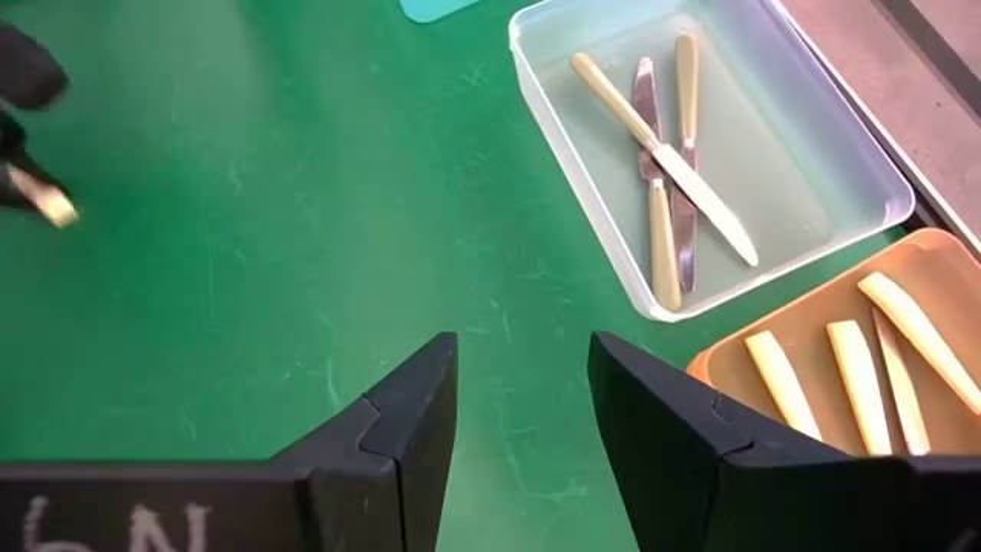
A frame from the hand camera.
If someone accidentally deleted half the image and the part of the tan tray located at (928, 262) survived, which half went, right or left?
left

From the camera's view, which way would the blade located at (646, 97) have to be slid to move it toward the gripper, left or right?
left

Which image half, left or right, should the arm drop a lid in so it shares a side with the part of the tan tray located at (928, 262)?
right

